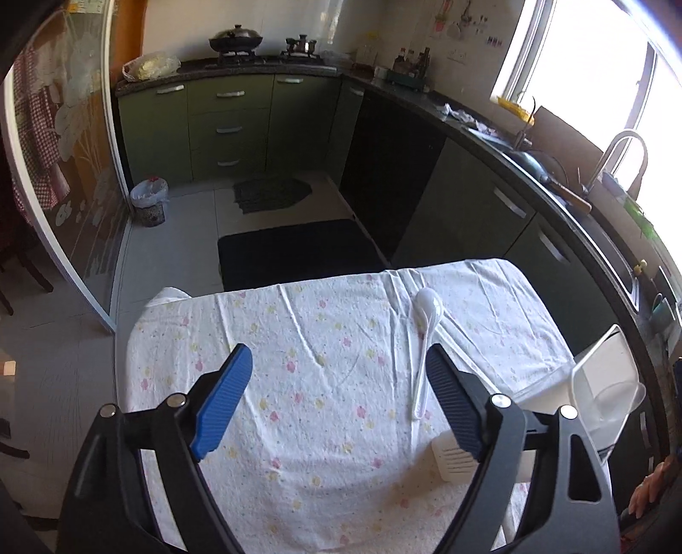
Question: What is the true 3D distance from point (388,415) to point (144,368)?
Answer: Approx. 23.0 cm.

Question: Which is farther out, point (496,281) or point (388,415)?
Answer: Point (496,281).

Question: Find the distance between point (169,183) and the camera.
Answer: Approx. 129.6 cm.

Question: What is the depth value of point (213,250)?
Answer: Approx. 119.9 cm.

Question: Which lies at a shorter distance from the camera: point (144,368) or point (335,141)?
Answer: Point (144,368).

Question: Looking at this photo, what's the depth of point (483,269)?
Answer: Approx. 36.6 cm.

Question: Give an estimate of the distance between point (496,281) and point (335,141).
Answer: Approx. 143.1 cm.

